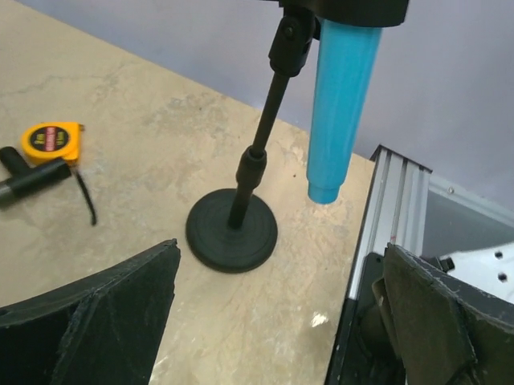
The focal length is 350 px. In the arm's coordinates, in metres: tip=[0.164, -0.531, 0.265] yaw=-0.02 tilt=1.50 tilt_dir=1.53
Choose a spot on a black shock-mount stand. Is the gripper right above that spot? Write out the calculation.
Black shock-mount stand: at (231, 228)
Spot straight below the gripper: (226, 368)
Offset right in the picture ≈ -0.014 m
Offset up in the picture ≈ 0.146 m
Picture right, in the arm's axes = (cos(yaw), sin(yaw)) = (cos(-0.02), sin(-0.02)) = (1.000, -0.020)
Picture up, in the arm's axes = (-sin(yaw), cos(yaw)) = (0.020, 1.000)
Move = offset right · picture right + offset up · picture up = -0.014 · (1.000, -0.020) + 0.146 · (0.020, 1.000) = (-0.011, 0.146) m
New position = tip + move = (0.164, -0.531) + (-0.011, 0.146) = (0.153, -0.385) m
Distance to move = √((-0.011)² + 0.146²) = 0.146 m
Lined up (within 0.02 m)? 0.146 ≥ 0.02, so no
